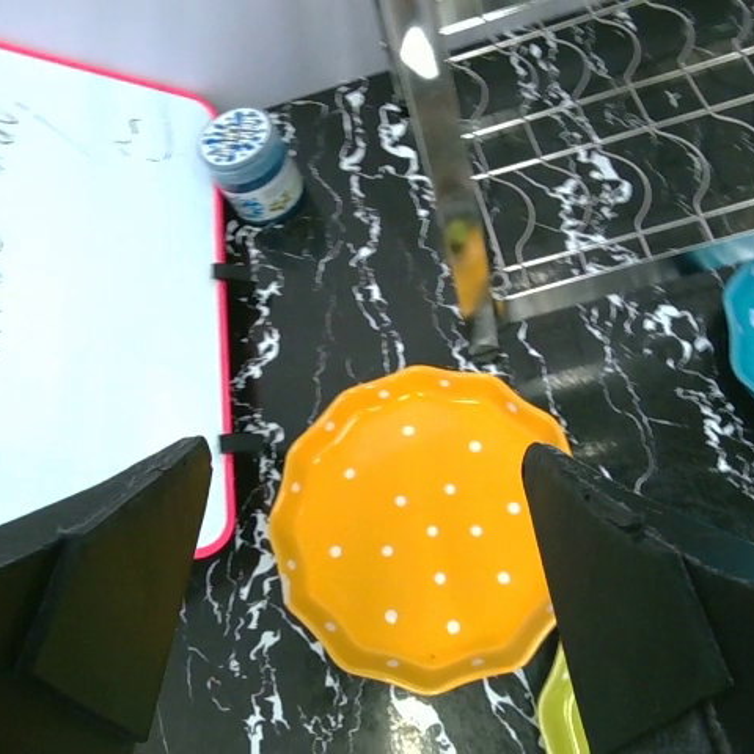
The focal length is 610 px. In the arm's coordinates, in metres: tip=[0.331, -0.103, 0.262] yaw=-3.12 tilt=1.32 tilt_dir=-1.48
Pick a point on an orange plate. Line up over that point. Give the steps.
Orange plate: at (420, 534)
Where the gripper would land: (466, 589)
Offset right in the picture ≈ -0.027 m
Offset up in the picture ≈ 0.033 m
Picture right, in the arm's axes = (cos(yaw), sin(yaw)) = (cos(-3.12), sin(-3.12)) = (-1.000, -0.022)
Picture up, in the arm's axes = (-sin(yaw), cos(yaw)) = (0.022, -1.000)
Move = offset right × picture right + offset up × picture up = -0.027 × (-1.000, -0.022) + 0.033 × (0.022, -1.000) = (0.028, -0.032) m
Target = tip + move = (0.331, -0.103) + (0.028, -0.032) = (0.359, -0.135) m
Distance to move = √(0.028² + (-0.032)²) = 0.043 m
Lined up before the move (within 0.02 m)? 0.043 ≥ 0.02, so no
